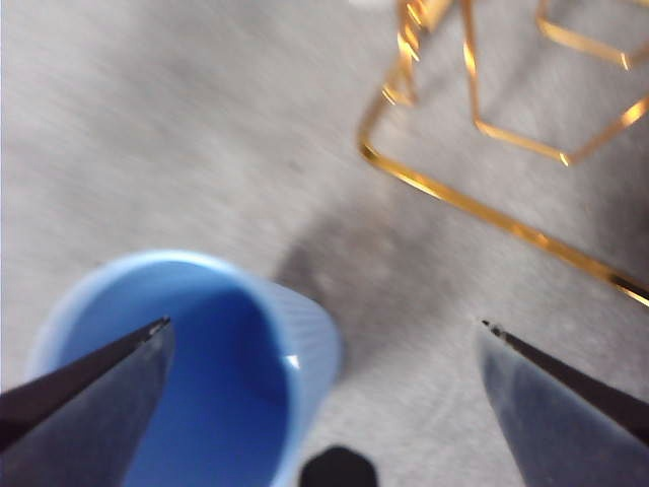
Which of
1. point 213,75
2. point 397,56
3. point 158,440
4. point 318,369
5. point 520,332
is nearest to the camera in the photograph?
point 158,440

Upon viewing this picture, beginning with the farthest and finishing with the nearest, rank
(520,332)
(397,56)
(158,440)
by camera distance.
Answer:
(397,56), (520,332), (158,440)

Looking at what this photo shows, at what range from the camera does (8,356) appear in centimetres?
25.8

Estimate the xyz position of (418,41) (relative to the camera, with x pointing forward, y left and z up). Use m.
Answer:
(0.223, -0.042, 0.098)

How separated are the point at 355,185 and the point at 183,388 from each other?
0.119 m

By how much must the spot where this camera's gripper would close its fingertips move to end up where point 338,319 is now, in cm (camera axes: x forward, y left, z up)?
(8.6, -0.3, -1.1)

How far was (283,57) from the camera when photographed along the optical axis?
238mm

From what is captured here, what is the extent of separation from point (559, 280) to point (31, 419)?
0.194 m

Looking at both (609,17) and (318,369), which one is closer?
(318,369)

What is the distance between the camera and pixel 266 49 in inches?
9.48

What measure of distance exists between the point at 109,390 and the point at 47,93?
24.1 cm

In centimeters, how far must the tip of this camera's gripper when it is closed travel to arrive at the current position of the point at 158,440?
7.3

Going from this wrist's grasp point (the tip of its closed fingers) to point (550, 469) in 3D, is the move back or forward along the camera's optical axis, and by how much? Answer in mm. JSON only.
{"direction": "back", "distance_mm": 33}

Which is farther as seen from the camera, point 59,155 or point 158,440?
point 59,155

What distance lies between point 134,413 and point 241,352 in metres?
0.117

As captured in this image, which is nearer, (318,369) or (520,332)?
(318,369)

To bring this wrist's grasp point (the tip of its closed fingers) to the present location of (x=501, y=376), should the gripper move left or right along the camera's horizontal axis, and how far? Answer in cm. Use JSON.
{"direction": "right", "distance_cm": 4.4}

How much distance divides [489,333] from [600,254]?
0.102 meters

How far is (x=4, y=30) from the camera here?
28.1cm

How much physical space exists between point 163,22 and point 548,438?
0.267m

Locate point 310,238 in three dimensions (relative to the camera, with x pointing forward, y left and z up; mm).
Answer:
(226, 11, 2)

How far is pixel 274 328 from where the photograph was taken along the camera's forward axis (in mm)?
224

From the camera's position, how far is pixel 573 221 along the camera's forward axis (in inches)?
7.90

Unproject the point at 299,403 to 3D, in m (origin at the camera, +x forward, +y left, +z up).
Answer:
(0.121, 0.009, -0.043)

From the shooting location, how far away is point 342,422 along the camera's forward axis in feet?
0.706

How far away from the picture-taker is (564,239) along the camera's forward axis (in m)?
0.201

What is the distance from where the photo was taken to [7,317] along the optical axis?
261 mm
